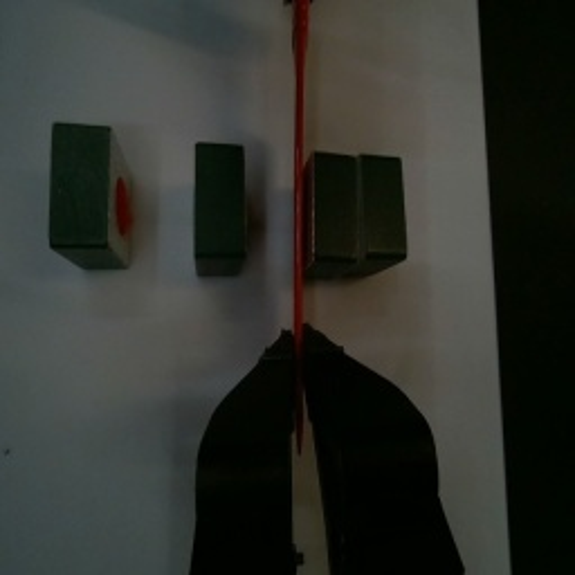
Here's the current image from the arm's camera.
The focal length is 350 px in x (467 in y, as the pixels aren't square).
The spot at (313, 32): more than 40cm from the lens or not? No
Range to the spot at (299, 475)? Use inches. Approximately 5.7in
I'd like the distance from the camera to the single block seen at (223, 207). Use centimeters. Approximately 11.7cm
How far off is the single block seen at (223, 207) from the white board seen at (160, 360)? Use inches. Approximately 2.3in
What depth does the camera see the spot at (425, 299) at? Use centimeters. Approximately 16.3cm
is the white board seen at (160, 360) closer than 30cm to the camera Yes
